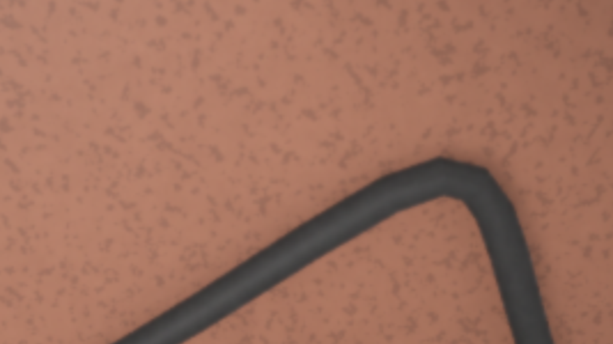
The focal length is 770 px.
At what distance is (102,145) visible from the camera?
0.282ft

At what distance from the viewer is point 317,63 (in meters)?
0.09

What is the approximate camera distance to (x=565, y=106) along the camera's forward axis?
8.9 cm

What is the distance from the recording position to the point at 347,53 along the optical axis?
0.08 metres

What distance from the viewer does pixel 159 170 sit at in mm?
88

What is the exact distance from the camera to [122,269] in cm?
9.2
